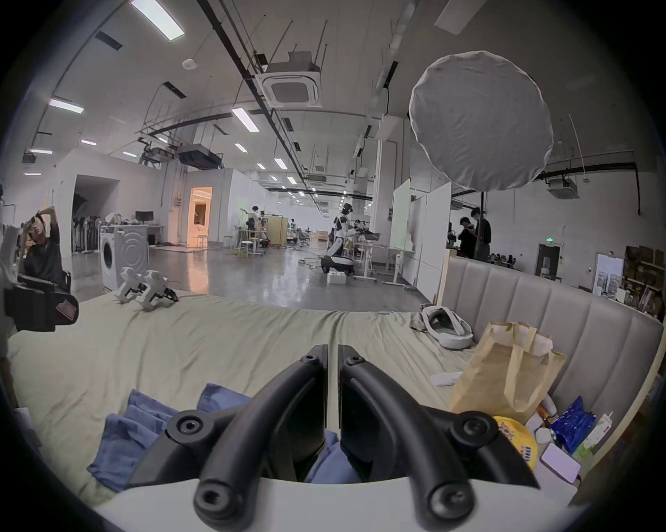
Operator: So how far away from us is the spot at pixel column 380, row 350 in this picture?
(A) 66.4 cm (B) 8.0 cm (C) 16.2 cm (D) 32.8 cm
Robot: (A)
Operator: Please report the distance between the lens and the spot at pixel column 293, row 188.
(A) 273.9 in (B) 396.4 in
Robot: (A)
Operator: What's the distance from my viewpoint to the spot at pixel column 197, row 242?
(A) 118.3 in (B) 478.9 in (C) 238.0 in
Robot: (C)
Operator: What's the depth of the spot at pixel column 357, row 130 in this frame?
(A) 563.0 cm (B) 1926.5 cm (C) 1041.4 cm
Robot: (A)
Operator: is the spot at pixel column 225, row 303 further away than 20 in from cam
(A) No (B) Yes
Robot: (B)
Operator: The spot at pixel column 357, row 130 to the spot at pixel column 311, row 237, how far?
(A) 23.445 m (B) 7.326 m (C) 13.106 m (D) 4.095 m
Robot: (D)
